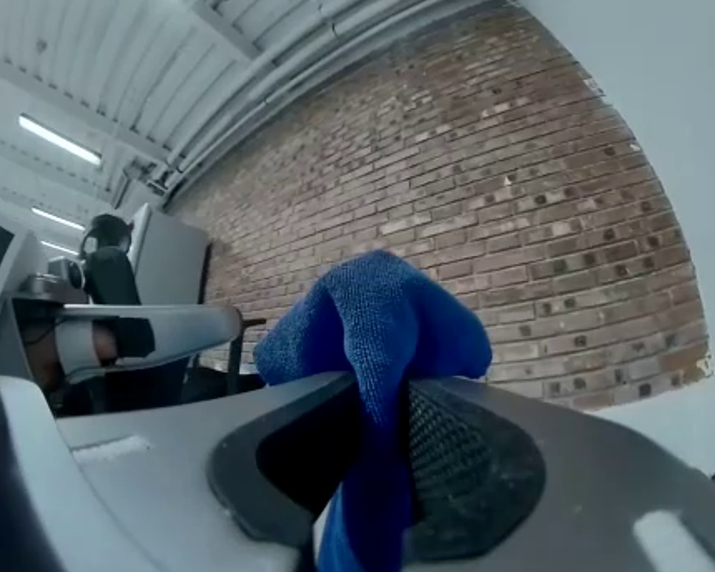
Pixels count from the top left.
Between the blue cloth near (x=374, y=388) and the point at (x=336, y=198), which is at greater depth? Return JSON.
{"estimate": "point at (x=336, y=198)"}

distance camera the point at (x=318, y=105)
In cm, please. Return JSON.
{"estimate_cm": 141.8}

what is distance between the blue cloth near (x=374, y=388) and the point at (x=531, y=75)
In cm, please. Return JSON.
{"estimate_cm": 126.7}

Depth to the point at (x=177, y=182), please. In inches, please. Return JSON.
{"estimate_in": 97.9}

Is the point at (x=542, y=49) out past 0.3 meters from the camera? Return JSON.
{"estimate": true}

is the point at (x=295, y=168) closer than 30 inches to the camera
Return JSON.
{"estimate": false}

